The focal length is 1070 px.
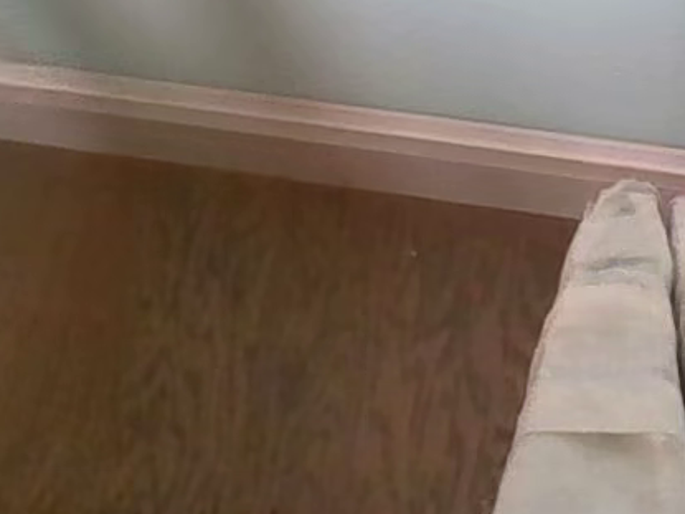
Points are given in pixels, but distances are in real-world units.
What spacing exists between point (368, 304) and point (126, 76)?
252mm

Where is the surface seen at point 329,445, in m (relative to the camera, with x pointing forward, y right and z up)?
(0.772, -0.008, -0.135)

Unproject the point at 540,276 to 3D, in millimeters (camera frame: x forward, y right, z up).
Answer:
(793, 149, -15)

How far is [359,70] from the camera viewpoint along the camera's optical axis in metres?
0.76

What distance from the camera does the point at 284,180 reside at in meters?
0.88

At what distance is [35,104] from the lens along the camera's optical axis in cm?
88.8

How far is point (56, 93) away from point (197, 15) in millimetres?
173

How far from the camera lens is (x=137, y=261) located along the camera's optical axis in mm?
864

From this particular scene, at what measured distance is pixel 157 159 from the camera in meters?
0.90

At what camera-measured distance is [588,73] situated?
683 millimetres

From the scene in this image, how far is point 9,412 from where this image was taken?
82.4 centimetres

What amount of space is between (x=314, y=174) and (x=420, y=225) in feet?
0.31

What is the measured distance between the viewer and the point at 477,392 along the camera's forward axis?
769 millimetres

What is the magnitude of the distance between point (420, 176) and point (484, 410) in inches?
7.53

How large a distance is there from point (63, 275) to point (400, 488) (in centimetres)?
31.4

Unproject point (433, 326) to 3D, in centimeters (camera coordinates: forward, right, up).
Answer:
(79.8, 6.8, -5.2)

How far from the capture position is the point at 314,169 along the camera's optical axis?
0.86 meters

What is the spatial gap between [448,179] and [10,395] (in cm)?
35.7
